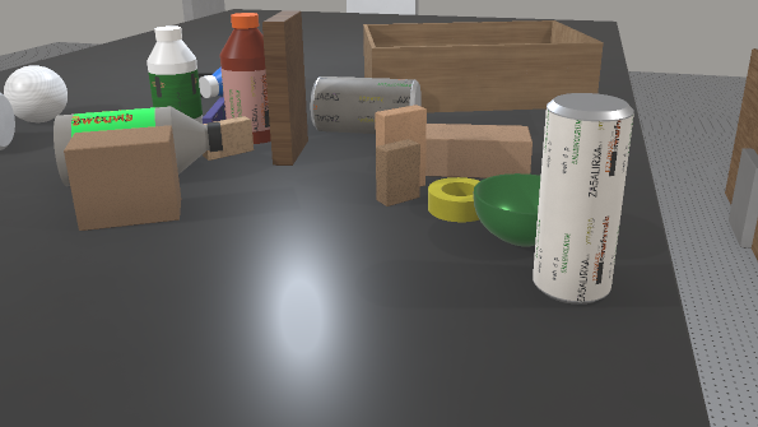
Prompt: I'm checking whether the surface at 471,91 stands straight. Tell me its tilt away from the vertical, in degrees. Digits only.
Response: 0

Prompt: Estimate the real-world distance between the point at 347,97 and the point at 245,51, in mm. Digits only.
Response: 124

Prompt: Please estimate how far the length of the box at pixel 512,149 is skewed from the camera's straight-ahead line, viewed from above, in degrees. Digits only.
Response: 83

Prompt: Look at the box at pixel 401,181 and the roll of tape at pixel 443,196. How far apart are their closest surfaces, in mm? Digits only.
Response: 14

